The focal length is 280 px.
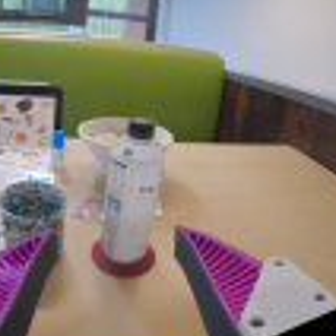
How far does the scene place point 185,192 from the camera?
59.1 centimetres

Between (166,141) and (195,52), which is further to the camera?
(195,52)

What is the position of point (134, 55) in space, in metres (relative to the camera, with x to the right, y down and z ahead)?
(-0.149, -0.535, 1.241)

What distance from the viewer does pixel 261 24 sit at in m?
1.481

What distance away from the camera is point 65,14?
2.566m

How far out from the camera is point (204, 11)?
2098mm

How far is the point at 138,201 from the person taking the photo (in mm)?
317

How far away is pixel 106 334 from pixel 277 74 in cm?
152.3

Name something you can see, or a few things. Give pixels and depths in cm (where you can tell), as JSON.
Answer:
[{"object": "green bench", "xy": [119, 87], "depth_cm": 127.5}, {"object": "tablet", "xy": [17, 115], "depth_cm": 64.7}, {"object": "dark red coaster", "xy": [128, 261], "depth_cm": 35.8}, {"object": "white bottle", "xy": [128, 214], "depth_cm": 32.2}, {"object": "wooden table", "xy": [302, 201], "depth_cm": 62.5}, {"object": "glass cup", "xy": [36, 207]}]

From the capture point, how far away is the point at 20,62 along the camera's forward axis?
3.500ft

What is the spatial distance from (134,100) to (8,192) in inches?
42.38

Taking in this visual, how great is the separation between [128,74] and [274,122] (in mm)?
716

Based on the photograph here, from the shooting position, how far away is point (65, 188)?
1.669ft

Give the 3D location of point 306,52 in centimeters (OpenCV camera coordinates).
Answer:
(73.3, -54.4, 119.6)

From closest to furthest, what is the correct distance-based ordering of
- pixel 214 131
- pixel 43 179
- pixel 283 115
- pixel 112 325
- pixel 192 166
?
pixel 112 325, pixel 43 179, pixel 192 166, pixel 283 115, pixel 214 131

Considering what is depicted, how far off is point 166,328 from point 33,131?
1.923 ft

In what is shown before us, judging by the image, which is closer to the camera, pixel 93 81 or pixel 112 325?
pixel 112 325

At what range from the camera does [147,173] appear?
0.304m
